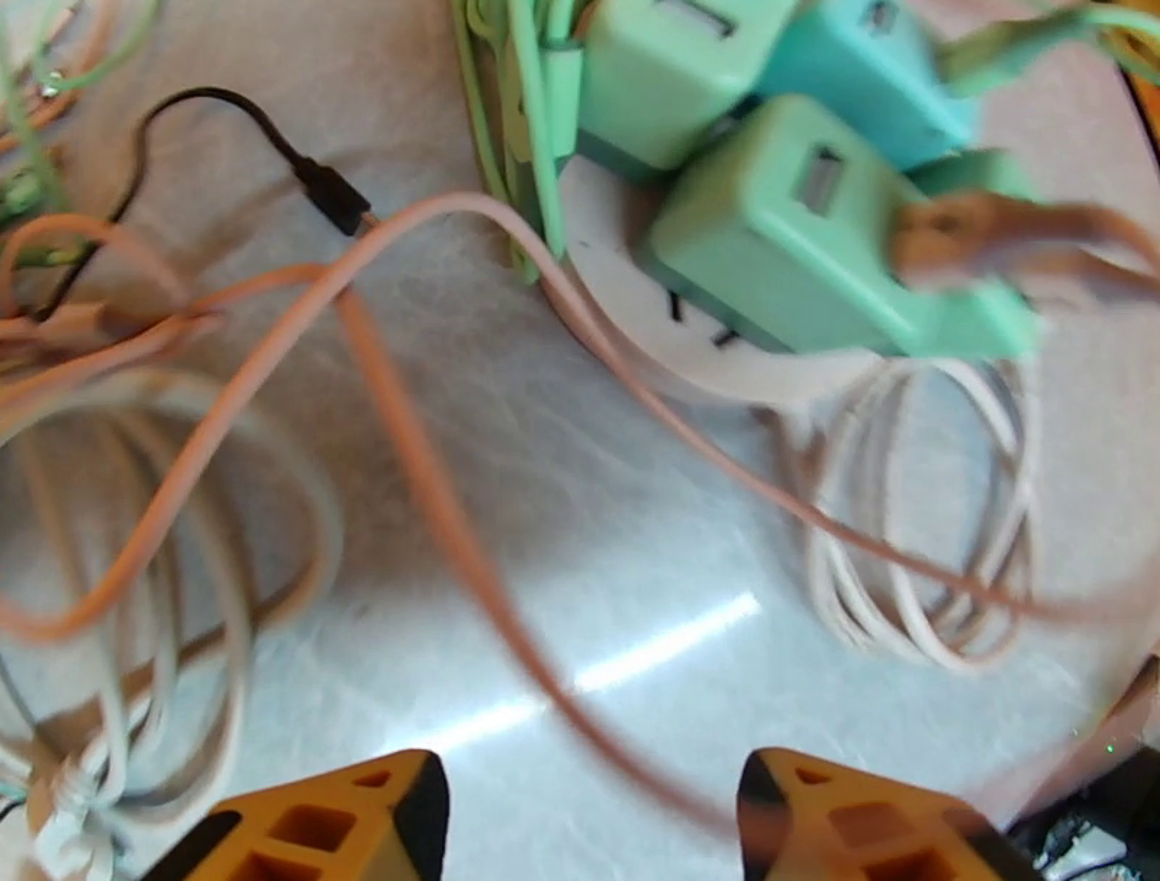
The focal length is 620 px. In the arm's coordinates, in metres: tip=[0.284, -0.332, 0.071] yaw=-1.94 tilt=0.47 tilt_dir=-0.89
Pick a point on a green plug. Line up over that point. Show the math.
Green plug: pixel (988, 60)
Spot straight below the gripper: (532, 639)
Offset right in the image: about 0.059 m
Offset up in the image: about 0.118 m
Image right, in the arm's axes = (cos(yaw), sin(yaw)) = (cos(-1.94), sin(-1.94)) = (-0.361, -0.933)
Image up, in the arm's axes = (-sin(yaw), cos(yaw)) = (0.933, -0.361)
Move = offset right * image right + offset up * image up = 0.059 * (-0.361, -0.933) + 0.118 * (0.933, -0.361) = (0.089, -0.098) m
New position = tip + move = (0.284, -0.332) + (0.089, -0.098) = (0.373, -0.430) m
Distance to move = sqrt(0.089^2 + (-0.098)^2) = 0.132 m
Lined up to begin with (within 0.02 m)? 0.132 >= 0.02, so no
